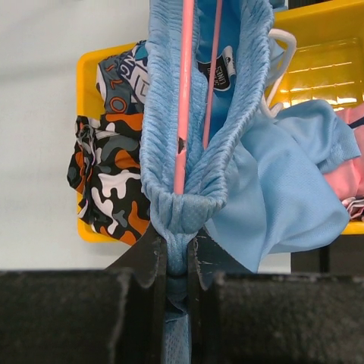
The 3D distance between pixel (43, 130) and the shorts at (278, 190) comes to 0.382 m.
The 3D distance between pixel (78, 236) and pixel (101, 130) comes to 0.173 m.
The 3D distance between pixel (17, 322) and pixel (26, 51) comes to 0.579 m.
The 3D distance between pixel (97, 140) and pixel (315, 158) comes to 0.248 m.
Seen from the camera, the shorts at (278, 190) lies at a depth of 0.265 m.
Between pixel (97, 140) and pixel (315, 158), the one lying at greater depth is pixel (97, 140).
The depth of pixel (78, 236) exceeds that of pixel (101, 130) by 0.078 m.
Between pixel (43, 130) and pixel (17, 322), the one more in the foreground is pixel (17, 322).
